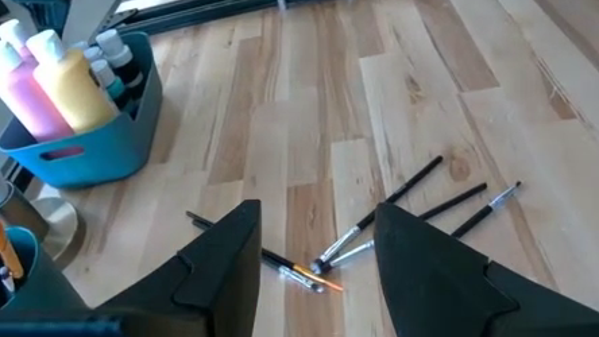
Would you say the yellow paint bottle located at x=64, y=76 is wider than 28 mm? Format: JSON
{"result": true}
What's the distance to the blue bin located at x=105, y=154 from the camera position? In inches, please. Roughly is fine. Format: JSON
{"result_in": 18}
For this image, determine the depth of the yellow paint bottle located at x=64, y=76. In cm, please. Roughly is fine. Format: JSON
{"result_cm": 40}
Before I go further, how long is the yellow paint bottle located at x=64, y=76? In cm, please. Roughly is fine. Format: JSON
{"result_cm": 10}
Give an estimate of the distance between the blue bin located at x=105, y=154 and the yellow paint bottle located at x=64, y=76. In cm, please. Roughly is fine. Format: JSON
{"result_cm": 9}
